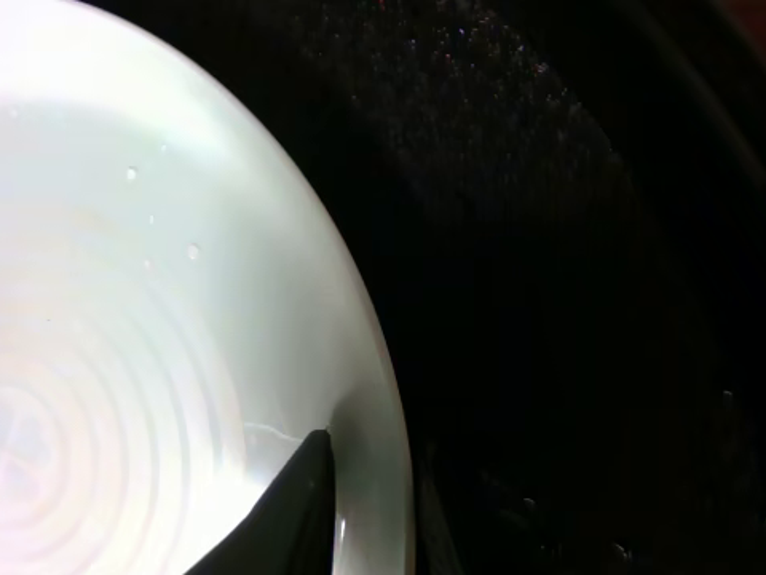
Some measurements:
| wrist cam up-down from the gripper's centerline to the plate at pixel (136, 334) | 1.9 cm up |
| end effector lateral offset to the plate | 4.7 cm left |
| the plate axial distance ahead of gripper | 1.9 cm |
